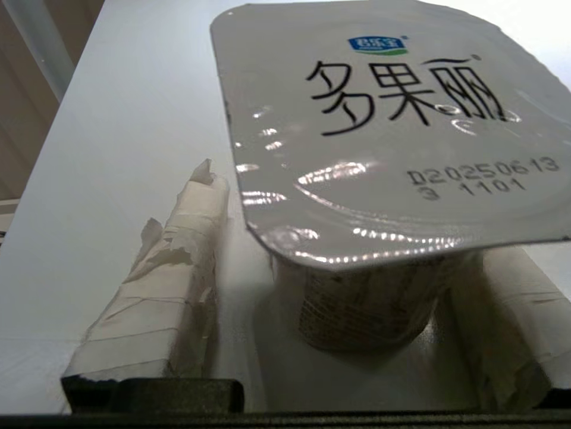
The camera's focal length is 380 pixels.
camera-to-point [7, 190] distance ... 76.3cm.
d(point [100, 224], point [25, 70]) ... 58.1cm.
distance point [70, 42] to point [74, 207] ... 52.4cm.
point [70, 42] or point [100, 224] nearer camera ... Point [100, 224].
